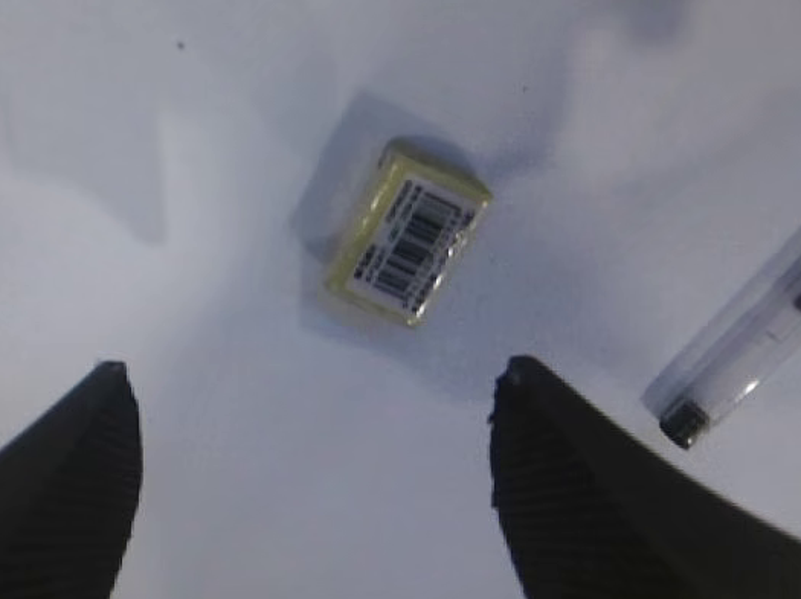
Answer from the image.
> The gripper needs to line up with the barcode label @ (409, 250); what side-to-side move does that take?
Something like 2.0cm right.
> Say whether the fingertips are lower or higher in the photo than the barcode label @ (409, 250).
The fingertips are lower in the photo.
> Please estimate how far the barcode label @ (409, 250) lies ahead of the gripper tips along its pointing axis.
3.3cm forward.
